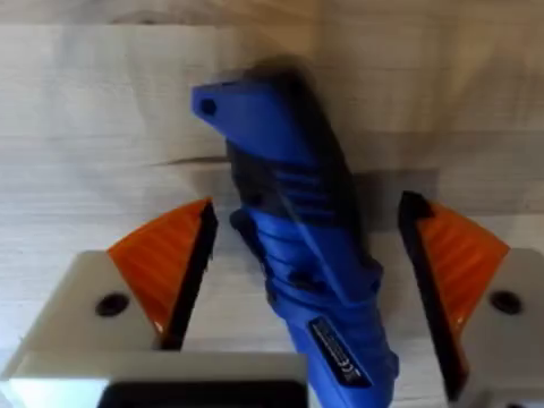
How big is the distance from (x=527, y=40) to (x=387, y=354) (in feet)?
0.552

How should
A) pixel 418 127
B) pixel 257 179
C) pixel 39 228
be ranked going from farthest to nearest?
1. pixel 39 228
2. pixel 418 127
3. pixel 257 179

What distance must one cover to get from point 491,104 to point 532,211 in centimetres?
7.0

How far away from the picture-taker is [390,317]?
25.4cm

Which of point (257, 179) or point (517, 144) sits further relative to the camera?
point (517, 144)

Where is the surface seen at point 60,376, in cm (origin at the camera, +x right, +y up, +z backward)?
(-6.0, -4.9, -12.3)

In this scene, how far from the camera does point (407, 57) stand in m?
0.182

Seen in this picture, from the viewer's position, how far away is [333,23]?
0.176 meters

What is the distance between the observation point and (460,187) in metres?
0.213

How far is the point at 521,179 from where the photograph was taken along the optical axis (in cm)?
21.1

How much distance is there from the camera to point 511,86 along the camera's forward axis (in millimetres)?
188

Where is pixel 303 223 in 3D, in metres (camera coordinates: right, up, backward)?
(0.013, -0.008, -0.175)

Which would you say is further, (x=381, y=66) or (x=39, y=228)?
(x=39, y=228)

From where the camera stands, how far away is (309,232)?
17.7 centimetres

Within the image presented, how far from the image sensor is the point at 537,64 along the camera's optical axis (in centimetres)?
18.3

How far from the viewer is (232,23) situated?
0.577 ft

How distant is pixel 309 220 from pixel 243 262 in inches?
2.84

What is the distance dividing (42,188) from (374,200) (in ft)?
0.546

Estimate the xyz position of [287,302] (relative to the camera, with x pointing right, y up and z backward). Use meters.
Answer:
(0.007, -0.046, -0.196)

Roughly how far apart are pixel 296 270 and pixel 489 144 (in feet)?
0.379

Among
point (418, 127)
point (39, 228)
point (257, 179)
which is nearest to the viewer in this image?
point (257, 179)

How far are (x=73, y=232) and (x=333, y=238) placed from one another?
137 mm
